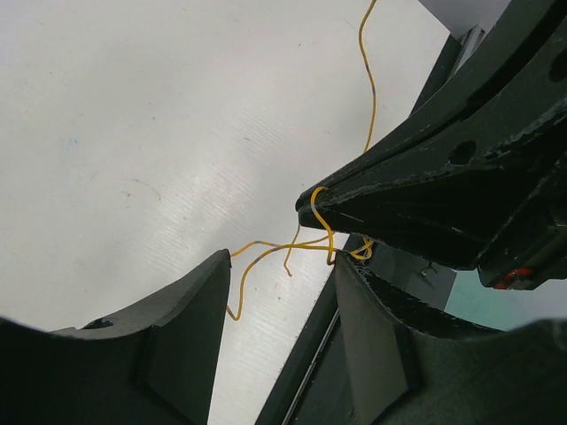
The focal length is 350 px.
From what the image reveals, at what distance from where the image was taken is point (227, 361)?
35.5 cm

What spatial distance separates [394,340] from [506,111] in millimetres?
79

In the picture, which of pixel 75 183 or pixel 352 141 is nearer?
pixel 75 183

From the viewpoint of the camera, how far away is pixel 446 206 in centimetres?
13.7

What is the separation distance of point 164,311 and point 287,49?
0.430m

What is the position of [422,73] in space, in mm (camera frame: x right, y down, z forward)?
(206, -218, 521)

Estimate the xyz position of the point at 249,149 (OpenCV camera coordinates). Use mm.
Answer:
(-42, -79, 401)

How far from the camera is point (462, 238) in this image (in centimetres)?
14.7

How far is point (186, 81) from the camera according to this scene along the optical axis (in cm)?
38.6

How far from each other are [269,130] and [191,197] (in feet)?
0.407

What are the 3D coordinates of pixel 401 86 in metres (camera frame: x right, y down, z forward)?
(0.168, -0.191, 0.502)

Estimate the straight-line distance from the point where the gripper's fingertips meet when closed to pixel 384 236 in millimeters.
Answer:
51

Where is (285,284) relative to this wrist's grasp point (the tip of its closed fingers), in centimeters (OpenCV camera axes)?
(0.2, 5.8, 24.2)

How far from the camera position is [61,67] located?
34.1 cm

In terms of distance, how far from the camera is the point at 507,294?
1.666 ft

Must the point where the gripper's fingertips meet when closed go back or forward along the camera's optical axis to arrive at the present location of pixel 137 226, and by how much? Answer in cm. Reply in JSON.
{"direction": "forward", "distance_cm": 19.5}

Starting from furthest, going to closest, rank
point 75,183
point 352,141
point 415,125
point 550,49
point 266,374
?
point 352,141
point 266,374
point 75,183
point 415,125
point 550,49

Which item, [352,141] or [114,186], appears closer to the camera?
[114,186]

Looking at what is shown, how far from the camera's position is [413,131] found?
0.134 metres

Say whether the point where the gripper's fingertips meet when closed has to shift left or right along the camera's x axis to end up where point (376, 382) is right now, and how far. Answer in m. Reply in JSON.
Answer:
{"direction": "right", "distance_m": 0.024}

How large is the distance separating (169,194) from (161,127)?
0.238ft

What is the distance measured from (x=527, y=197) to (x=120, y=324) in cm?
12.7

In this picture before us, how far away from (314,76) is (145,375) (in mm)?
446

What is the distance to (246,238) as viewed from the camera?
38.3 cm

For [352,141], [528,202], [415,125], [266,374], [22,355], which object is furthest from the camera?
[352,141]

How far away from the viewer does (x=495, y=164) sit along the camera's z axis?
10.6 cm

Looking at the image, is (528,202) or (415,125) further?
(415,125)
